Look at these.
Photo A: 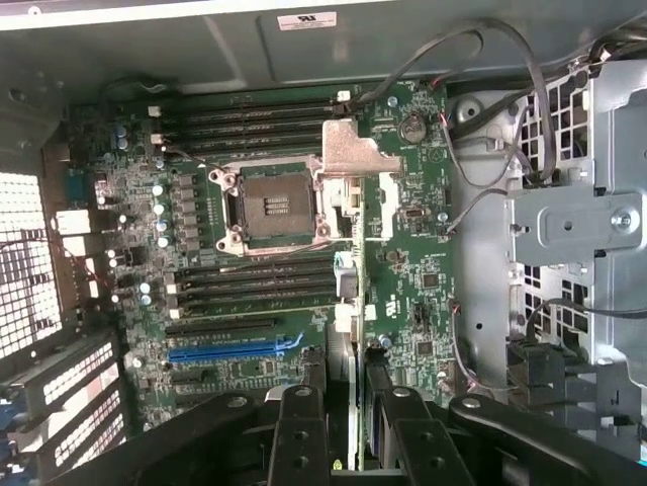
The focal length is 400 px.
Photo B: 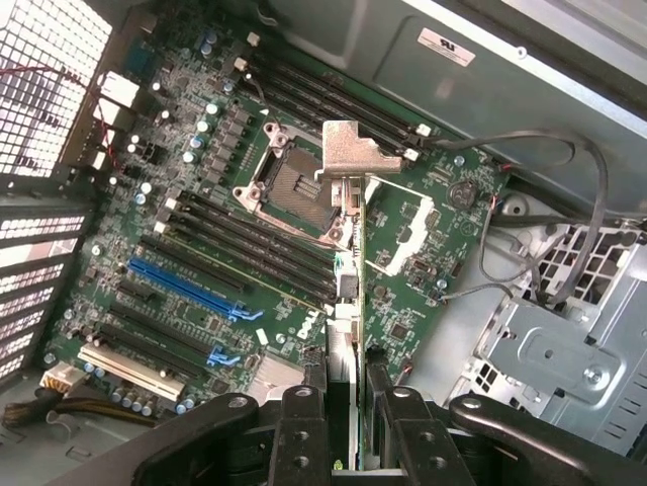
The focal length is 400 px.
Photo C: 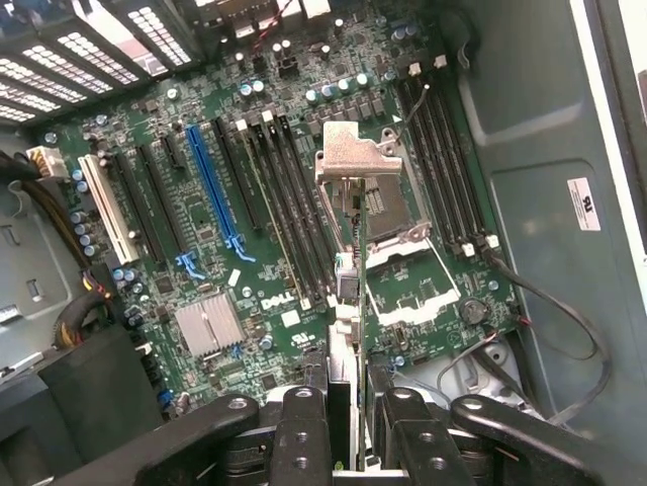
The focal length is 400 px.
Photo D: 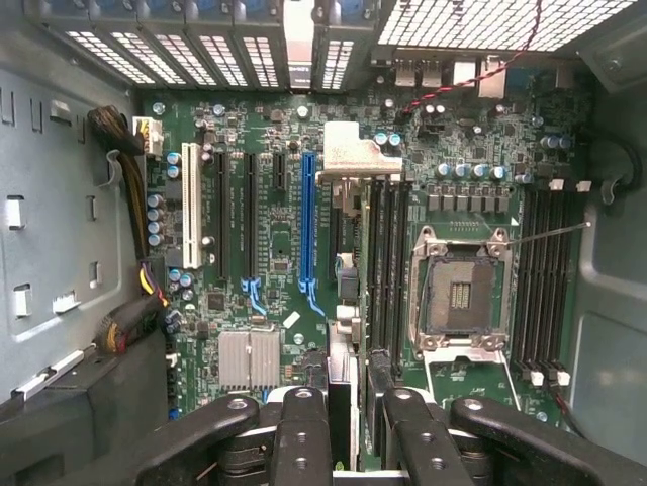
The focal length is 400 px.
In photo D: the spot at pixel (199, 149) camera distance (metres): 0.273
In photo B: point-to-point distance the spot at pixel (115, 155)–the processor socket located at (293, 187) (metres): 0.139
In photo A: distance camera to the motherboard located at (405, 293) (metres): 0.334
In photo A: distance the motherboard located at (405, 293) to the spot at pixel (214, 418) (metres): 0.260
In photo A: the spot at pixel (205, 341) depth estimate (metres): 0.333
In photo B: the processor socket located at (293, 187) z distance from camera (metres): 0.316
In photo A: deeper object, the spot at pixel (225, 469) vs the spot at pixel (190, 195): spot at pixel (190, 195)
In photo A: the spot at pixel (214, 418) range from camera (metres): 0.092
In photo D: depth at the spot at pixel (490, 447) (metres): 0.097
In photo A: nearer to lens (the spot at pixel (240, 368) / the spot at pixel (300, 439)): spot at pixel (300, 439)
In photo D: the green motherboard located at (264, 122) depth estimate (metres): 0.281
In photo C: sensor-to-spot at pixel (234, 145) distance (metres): 0.311
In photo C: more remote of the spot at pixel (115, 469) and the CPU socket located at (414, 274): CPU socket located at (414, 274)
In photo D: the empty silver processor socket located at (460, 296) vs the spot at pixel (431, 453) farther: empty silver processor socket located at (460, 296)
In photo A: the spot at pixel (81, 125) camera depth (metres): 0.312
